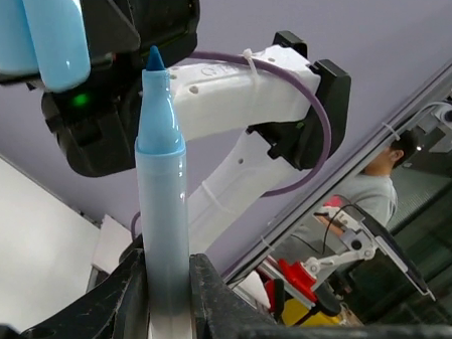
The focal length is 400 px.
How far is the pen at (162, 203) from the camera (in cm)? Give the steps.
Real size ~ 1.3 cm
Edge pixels: (140, 204), (186, 202)
Size in pixels = sqrt((186 - 140)**2 + (204 - 202)**2) = 46 px
Distance = focal length * real size / size in pixels = 400 * 1.3 / 46 = 11.3 cm
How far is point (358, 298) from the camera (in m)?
4.691
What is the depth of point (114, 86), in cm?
27.2
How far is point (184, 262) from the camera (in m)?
0.123
